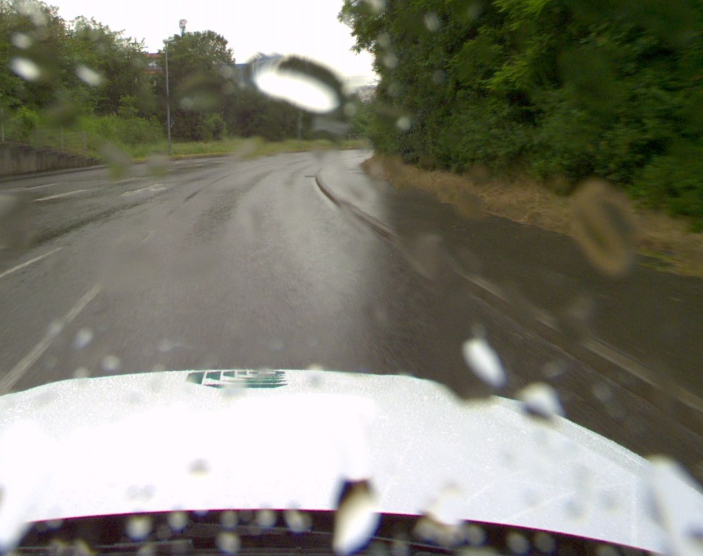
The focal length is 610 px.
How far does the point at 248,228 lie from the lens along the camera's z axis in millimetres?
10470

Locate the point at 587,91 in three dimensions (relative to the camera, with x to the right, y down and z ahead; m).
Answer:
(3.45, -2.79, 9.65)

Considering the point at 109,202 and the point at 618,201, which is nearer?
the point at 618,201

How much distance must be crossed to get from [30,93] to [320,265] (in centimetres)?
2795

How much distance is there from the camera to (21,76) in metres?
29.0

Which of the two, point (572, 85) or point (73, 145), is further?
point (73, 145)

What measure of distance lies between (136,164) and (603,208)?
26.4 metres

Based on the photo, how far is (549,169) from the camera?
11136mm

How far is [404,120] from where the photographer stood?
21.3 meters

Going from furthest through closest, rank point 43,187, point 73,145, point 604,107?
point 73,145 → point 43,187 → point 604,107

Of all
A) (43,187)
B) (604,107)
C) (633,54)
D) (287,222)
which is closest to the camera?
(633,54)

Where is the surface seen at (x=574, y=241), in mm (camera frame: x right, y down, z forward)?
(2815, -549, 8848)

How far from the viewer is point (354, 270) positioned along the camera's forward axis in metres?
7.44

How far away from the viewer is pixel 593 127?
32.2 feet

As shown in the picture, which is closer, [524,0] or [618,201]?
[618,201]

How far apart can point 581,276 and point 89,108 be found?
38.8m

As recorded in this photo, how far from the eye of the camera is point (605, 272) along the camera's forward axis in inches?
270

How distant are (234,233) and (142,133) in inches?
1332

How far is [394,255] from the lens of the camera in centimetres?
836

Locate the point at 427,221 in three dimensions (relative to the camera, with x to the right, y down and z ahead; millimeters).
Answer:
(1163, -963, 10633)

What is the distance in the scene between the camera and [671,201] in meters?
8.05

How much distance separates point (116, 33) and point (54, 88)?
2353 centimetres

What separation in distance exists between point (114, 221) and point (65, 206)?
9.55 ft
